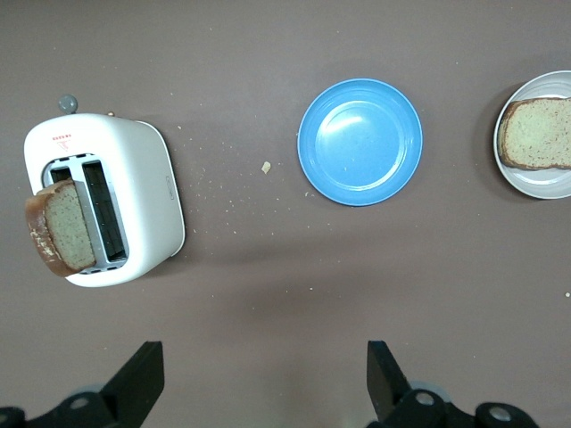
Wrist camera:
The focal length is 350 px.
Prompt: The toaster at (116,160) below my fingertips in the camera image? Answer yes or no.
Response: no

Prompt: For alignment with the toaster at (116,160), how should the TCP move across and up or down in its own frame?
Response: 0.203 m left; 0.110 m up

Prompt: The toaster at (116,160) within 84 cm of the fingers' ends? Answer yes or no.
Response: yes

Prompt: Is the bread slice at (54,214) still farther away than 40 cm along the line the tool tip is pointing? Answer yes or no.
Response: no

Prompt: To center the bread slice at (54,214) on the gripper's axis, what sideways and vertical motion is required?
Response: 0.251 m left; 0.047 m up

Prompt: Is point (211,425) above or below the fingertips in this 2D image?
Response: below

